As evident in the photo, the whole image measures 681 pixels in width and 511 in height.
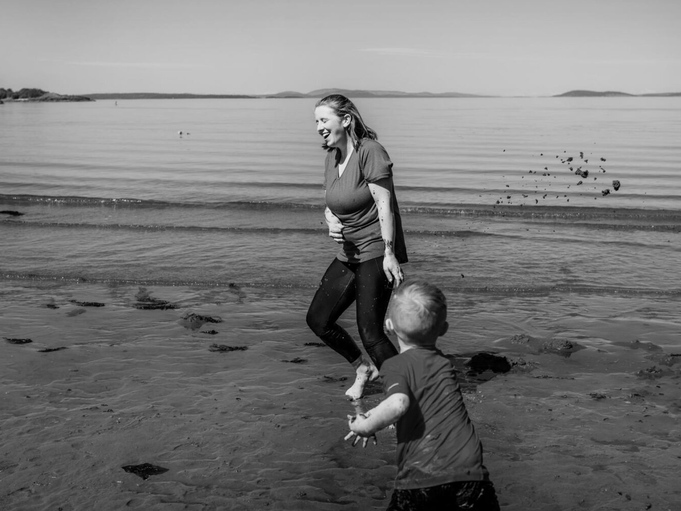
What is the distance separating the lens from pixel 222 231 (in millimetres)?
13571

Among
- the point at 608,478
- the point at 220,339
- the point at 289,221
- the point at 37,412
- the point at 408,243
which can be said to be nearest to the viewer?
the point at 608,478

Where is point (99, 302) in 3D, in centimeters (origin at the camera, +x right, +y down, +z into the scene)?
(-284, 55, 798)

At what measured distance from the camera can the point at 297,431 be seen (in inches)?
184

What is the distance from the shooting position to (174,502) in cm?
376

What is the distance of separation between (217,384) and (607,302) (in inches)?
200

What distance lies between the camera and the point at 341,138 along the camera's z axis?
178 inches

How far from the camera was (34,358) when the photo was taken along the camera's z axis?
19.5ft

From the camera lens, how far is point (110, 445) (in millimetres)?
4370

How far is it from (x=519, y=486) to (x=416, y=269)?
6328mm

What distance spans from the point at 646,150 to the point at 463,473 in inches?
1181

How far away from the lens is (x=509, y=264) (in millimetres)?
10319

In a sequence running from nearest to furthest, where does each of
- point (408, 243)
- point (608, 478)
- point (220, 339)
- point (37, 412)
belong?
point (608, 478)
point (37, 412)
point (220, 339)
point (408, 243)

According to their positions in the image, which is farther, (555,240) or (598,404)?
(555,240)

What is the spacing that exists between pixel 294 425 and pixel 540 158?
79.5 ft

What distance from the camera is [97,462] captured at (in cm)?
416

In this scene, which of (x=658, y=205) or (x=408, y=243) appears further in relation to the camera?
(x=658, y=205)

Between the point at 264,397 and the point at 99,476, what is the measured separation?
1530 mm

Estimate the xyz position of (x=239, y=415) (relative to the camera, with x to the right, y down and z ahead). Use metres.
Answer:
(-0.74, 1.17, 4.91)

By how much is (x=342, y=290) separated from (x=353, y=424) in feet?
6.90

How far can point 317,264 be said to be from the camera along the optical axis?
10.6m

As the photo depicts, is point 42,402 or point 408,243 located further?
point 408,243

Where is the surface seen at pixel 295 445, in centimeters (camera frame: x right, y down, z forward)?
(-30, 126, 448)
